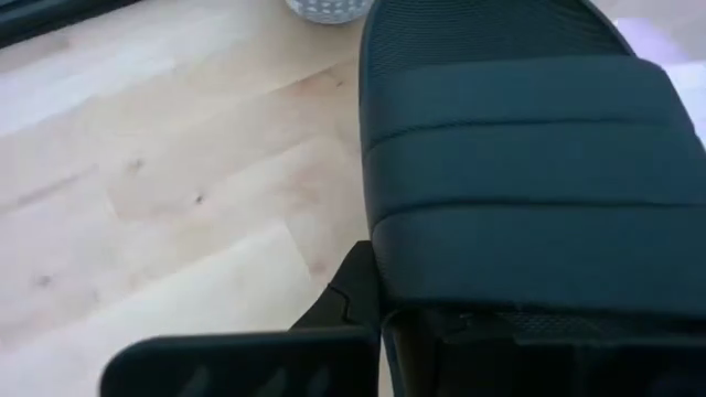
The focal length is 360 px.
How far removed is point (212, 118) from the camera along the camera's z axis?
0.879 ft

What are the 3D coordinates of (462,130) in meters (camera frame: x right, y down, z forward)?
(0.026, -0.017, 0.087)

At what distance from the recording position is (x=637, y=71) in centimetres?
9.1

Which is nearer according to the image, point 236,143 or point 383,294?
point 383,294

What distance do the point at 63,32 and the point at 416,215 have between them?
33.0 cm

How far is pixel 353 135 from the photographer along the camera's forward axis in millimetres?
276

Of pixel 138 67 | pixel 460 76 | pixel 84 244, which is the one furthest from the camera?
pixel 138 67

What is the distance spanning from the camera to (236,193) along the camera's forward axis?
0.259 meters

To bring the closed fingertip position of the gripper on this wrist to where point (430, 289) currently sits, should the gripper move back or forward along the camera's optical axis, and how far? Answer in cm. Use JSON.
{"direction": "back", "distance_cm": 3.6}

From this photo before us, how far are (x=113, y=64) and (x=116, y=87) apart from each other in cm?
1.9

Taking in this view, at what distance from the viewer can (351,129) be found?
27.7 cm

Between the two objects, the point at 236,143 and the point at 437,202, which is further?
the point at 236,143

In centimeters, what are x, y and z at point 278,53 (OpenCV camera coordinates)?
(-6.1, -11.8, 28.2)

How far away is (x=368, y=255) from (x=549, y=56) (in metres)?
0.084

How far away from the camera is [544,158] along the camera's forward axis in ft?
0.274

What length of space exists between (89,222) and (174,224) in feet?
0.189

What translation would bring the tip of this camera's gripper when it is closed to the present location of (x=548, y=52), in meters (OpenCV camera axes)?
(0.052, -0.067, 0.004)

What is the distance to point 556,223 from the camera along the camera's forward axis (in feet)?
0.255

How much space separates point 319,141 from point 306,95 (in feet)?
0.129

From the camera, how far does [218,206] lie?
257 millimetres

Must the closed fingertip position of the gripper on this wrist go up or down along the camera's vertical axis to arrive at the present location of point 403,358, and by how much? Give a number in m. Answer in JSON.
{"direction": "down", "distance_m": 0.018}

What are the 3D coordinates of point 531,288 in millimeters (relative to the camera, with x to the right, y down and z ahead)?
(36, 18, 73)

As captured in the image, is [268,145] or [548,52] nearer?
[548,52]

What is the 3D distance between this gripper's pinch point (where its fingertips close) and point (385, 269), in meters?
0.027

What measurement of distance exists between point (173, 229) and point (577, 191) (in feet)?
0.814

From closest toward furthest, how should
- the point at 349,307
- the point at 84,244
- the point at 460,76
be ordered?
1. the point at 349,307
2. the point at 460,76
3. the point at 84,244

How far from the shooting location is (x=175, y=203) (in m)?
0.254
